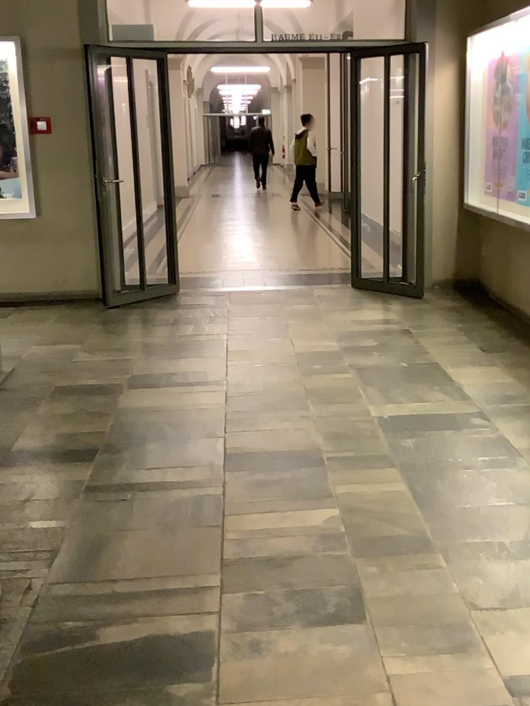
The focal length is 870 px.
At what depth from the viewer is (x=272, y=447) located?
4.08 m

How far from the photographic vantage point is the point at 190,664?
249 cm

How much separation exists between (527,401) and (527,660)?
234 centimetres

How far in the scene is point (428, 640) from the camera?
2534 mm

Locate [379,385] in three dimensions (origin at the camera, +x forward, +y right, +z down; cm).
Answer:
(494, 65, 18)

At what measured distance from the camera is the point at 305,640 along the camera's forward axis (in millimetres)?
2567

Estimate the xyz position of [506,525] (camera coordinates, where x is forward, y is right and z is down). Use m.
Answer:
(3.21, 0.89, 0.63)

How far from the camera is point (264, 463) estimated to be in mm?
3900

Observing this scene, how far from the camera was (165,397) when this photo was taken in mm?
4829

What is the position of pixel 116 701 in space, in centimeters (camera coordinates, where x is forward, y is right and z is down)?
(234, -38, 90)

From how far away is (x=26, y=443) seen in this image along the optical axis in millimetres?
4209

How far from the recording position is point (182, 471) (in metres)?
3.84

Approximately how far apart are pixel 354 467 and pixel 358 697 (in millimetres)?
1562

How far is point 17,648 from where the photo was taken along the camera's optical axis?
8.51ft
